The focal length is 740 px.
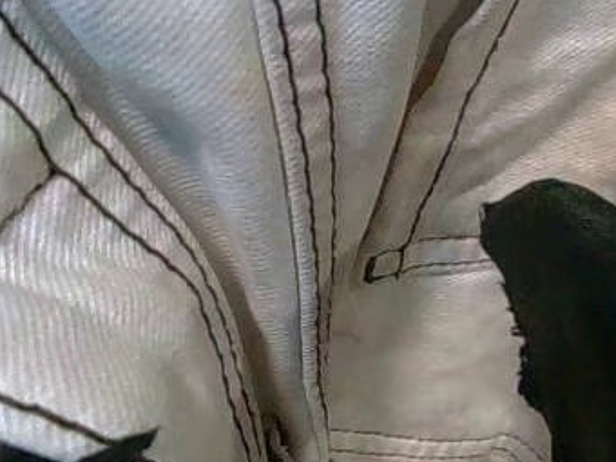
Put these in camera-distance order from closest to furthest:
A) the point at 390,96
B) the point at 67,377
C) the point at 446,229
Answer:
the point at 67,377 → the point at 390,96 → the point at 446,229

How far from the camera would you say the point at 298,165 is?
8.4 centimetres

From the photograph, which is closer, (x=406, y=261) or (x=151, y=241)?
(x=151, y=241)

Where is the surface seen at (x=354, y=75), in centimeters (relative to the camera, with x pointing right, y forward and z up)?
(0.5, 8.2, 1.8)

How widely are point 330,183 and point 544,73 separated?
3.9cm

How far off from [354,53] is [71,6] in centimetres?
3.0

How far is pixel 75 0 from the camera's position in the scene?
65 mm

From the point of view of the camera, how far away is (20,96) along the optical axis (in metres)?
0.067

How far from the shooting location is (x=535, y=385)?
84 millimetres

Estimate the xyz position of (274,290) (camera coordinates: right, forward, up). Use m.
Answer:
(-0.004, 0.097, -0.008)

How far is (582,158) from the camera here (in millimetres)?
117

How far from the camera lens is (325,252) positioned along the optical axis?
0.317 ft

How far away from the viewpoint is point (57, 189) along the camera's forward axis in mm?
70

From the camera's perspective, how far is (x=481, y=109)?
10.7 cm

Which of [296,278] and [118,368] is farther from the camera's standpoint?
[296,278]

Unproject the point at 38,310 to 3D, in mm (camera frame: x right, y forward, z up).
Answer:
(-23, 63, -7)

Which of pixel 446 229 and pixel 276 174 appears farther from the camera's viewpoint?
pixel 446 229

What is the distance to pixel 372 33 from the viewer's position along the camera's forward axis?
7.9cm

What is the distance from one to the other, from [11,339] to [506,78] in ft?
0.248

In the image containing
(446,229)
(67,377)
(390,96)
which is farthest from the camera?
(446,229)
